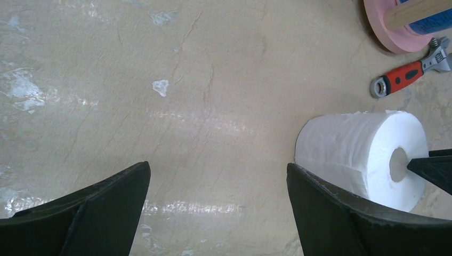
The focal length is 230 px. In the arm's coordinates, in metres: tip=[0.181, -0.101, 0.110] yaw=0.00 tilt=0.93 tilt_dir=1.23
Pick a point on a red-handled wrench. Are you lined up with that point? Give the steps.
Red-handled wrench: pixel (389, 82)
Where the gripper would land if it went straight down: (180, 153)
Gap right in the image ≈ 0.335 m
Gap up in the image ≈ 0.106 m
Image right, in the arm's axes = (cos(yaw), sin(yaw)) = (cos(0.00), sin(0.00)) = (1.000, 0.000)
Image up, in the arm's axes = (-sin(yaw), cos(yaw)) = (0.000, 1.000)
Move = gap right × image right + gap up × image up = 0.335 × (1.000, 0.000) + 0.106 × (0.000, 1.000) = (0.335, 0.106) m
Goal = tip + move = (0.181, -0.101) + (0.335, 0.106) = (0.516, 0.005) m
Length of the move = √(0.335² + 0.106²) = 0.351 m
Lined up (within 0.02 m)? 0.351 ≥ 0.02, so no
